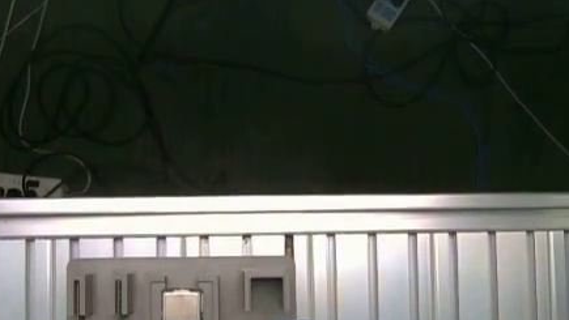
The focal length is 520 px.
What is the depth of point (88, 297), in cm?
45.1
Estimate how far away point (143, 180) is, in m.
1.287
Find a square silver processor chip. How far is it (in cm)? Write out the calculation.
Location: (181, 303)
Opposite edges: (162, 309), (200, 309)
Apparent span = 200 - 162 = 38 px
Real span ≈ 3.3 cm
Distance = focal length * real span / apparent span = 520 * 3.3 / 38 = 45.2 cm
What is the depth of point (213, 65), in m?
1.301
